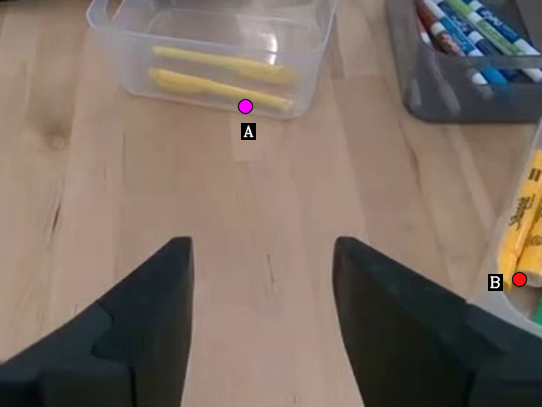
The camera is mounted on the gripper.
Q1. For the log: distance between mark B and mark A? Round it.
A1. 10 inches

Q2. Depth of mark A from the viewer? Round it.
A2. 17 inches

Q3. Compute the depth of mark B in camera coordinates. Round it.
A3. 14 inches

